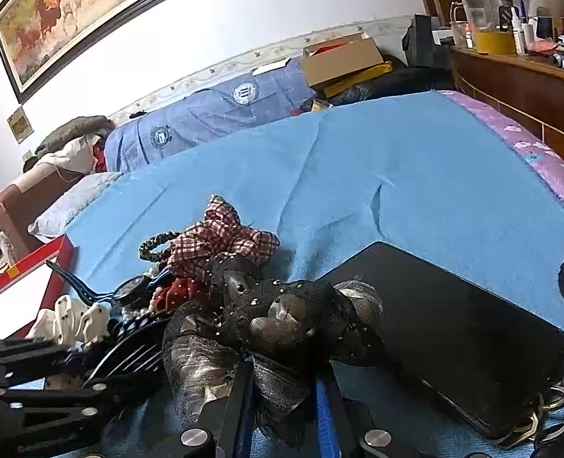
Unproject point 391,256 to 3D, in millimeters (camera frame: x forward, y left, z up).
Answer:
(239, -80, -19)

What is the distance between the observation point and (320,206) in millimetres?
354

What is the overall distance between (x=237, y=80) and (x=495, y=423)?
1958 millimetres

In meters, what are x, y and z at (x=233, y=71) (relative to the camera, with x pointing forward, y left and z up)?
(1.909, 0.285, 0.967)

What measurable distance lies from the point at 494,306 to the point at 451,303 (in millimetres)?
27

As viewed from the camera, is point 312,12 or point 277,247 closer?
point 277,247

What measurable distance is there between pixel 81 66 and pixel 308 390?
2.730 meters

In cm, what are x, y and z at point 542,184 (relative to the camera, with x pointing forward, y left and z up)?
(27.1, -26.3, 5.8)

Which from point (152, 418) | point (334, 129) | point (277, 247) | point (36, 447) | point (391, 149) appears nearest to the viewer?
point (36, 447)

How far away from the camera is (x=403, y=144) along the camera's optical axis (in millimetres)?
440

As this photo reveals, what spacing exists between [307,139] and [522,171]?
35.9 cm

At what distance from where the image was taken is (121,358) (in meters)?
0.201

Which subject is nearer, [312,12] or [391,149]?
[391,149]

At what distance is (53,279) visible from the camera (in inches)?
14.29

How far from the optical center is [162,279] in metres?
0.284

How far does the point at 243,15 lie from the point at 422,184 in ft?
6.198

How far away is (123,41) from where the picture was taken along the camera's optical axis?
1.877m

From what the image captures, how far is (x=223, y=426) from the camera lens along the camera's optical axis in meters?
0.075

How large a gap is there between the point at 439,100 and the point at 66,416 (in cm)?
71.6

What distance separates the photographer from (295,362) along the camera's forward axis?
0.346ft

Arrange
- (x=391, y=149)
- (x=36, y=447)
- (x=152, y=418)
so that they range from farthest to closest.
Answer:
(x=391, y=149)
(x=152, y=418)
(x=36, y=447)

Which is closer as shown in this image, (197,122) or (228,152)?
(228,152)

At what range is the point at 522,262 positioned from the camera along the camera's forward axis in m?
0.200
